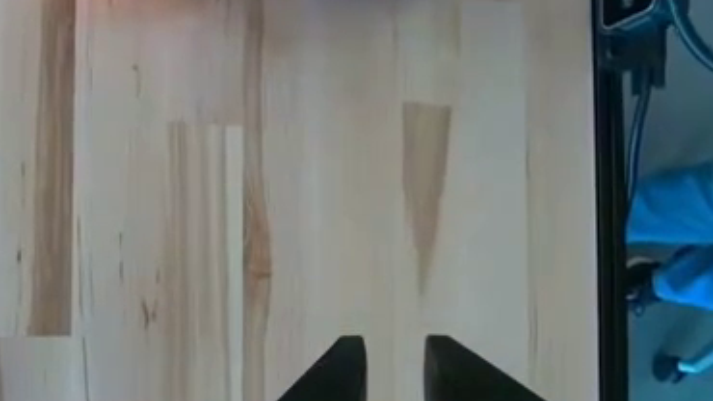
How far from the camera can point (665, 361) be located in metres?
1.344

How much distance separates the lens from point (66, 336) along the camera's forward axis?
12.27 inches

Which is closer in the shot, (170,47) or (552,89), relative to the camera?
(170,47)

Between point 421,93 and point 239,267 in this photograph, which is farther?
point 421,93

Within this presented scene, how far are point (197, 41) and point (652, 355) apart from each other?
131.3 cm

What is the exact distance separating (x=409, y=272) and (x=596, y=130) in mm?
160

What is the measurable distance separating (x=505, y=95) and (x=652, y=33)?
0.303ft

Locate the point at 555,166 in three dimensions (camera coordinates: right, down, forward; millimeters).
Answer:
(127, -21, 404)

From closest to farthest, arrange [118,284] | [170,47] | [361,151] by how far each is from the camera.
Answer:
1. [118,284]
2. [170,47]
3. [361,151]

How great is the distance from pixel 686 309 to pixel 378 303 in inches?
49.74

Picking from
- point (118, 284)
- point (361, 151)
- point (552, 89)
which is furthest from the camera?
point (552, 89)

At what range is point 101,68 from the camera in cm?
33.4

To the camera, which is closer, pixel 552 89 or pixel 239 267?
pixel 239 267

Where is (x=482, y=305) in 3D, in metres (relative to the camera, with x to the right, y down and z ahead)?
(0.077, 0.065, 0.380)

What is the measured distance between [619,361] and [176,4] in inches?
13.66

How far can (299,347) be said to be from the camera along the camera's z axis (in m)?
0.345

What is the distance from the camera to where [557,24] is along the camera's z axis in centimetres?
41.7

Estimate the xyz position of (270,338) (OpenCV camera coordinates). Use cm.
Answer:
(-4.8, 7.7, 34.1)

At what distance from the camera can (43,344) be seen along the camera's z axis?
0.308 meters

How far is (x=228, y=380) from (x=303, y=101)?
0.162 m

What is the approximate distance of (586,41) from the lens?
42.2 cm

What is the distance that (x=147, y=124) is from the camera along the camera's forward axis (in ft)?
1.105

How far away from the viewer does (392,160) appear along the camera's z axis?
374 millimetres
